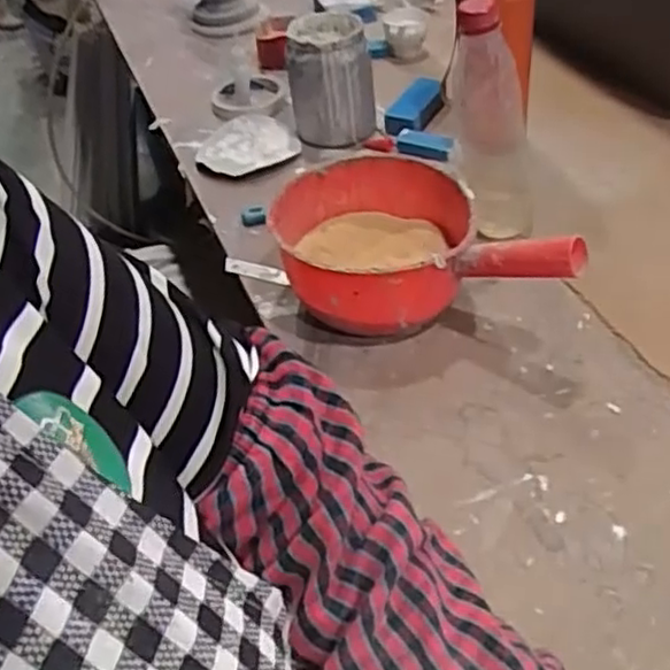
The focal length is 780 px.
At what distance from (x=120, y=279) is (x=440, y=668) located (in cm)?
19.0

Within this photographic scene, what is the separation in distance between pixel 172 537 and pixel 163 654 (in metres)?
0.030

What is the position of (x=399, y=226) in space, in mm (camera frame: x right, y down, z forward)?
(60, -100, 715)

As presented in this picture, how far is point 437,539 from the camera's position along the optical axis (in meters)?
0.351

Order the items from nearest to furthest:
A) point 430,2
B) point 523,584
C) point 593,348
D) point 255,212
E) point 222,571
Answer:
point 222,571 → point 523,584 → point 593,348 → point 255,212 → point 430,2

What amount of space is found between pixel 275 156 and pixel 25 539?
744mm

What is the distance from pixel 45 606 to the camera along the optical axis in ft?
0.589

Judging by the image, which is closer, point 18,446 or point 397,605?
point 18,446

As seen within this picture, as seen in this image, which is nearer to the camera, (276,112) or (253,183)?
(253,183)

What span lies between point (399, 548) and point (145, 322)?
0.437 feet

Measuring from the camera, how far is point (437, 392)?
603mm

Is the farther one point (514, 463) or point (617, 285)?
point (617, 285)

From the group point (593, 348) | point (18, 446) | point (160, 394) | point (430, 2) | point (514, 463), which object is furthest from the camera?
point (430, 2)

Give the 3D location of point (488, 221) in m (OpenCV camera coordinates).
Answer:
(0.144, -0.106, 0.718)

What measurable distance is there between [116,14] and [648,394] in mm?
1114

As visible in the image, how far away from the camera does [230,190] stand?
823 mm

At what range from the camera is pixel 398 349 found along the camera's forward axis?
640 mm

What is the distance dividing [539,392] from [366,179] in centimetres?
25.6

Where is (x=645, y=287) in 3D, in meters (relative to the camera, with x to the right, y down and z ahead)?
(0.277, -0.042, 0.683)

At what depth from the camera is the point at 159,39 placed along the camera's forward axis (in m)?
1.222

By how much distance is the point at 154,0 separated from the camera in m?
1.259

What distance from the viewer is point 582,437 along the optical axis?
1.825 feet

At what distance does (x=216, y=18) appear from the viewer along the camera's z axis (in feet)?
3.753
